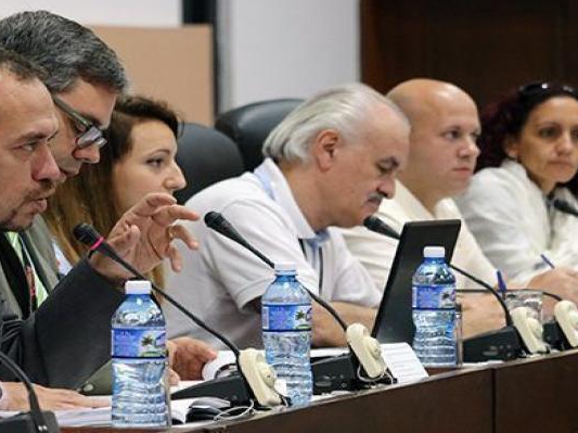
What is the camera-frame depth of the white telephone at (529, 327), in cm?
629.0
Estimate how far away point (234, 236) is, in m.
5.492
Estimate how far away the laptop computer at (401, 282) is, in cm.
611.0
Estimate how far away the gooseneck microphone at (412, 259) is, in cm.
627.2
